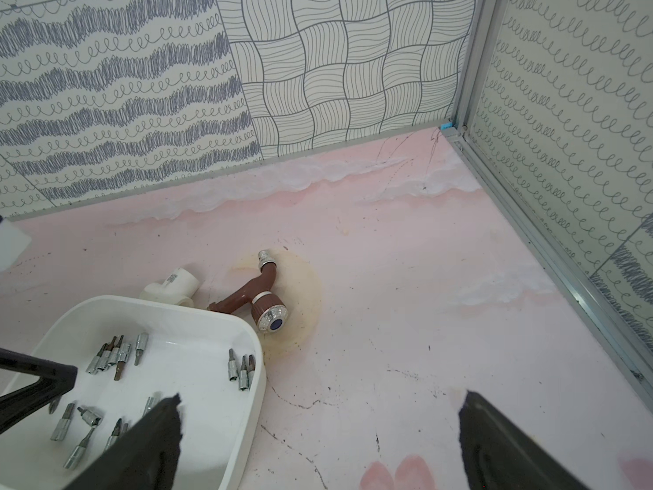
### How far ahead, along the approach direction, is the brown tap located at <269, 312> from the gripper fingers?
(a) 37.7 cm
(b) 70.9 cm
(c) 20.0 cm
c

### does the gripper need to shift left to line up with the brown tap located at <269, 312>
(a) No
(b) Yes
b

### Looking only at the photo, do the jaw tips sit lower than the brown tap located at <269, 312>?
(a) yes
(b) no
a

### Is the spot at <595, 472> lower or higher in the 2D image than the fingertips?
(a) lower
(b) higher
a

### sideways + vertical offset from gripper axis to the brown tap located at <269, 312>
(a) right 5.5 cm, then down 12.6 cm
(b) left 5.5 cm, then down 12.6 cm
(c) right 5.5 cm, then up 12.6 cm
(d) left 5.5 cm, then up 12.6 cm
b

